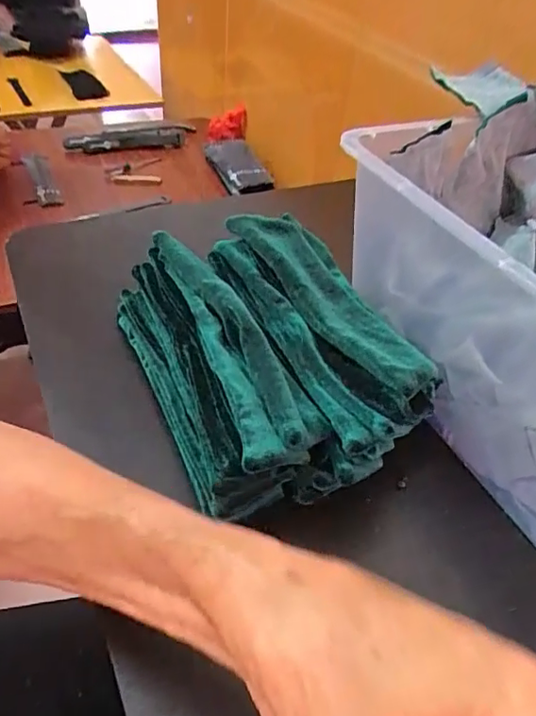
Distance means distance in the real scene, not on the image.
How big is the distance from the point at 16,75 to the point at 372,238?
5.283 ft

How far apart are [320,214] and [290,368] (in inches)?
14.97

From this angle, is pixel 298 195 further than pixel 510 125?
Yes

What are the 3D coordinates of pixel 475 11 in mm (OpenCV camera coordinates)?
(382, -637, 1005)

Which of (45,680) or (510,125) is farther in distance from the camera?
(45,680)

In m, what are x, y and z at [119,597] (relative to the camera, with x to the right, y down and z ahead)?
(-0.054, 0.087, 0.198)

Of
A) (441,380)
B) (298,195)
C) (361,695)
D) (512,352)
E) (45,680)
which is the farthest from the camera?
(298,195)

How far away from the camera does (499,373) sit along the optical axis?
0.286 m

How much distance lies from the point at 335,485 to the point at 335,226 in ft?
1.448

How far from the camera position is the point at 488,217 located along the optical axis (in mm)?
406

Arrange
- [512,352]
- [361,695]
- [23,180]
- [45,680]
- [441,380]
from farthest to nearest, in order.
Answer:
[23,180], [45,680], [441,380], [512,352], [361,695]

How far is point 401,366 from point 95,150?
3.435 ft

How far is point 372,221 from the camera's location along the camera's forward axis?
0.344 metres

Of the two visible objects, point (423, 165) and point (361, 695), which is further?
point (423, 165)

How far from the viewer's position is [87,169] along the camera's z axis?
115.4 centimetres

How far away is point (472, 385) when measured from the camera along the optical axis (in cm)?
30.0

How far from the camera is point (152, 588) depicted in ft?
0.611

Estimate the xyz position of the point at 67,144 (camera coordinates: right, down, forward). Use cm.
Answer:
(-42.5, -45.2, 115.8)

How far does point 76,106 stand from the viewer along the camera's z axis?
139.4 centimetres

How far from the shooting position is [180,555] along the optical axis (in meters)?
0.173

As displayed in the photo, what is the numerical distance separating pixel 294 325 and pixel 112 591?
171 mm

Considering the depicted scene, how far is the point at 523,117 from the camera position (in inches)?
14.51

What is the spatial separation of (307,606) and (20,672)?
44.3 centimetres
